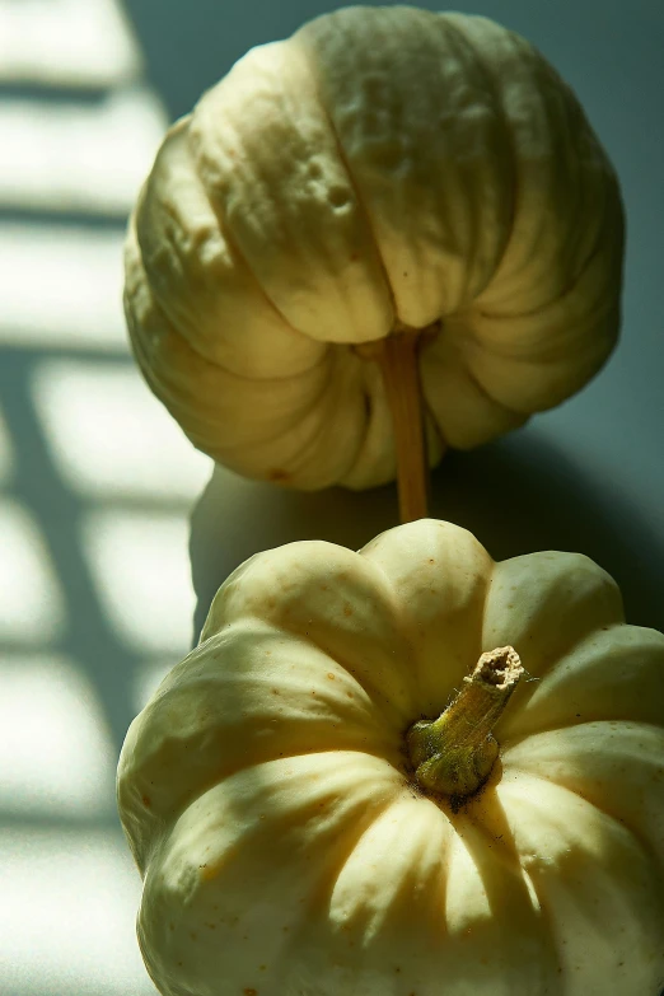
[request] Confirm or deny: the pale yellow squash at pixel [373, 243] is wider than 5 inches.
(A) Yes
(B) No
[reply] (B) No
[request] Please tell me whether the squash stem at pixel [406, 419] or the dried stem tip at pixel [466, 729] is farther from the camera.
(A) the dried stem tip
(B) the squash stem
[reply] (B) the squash stem
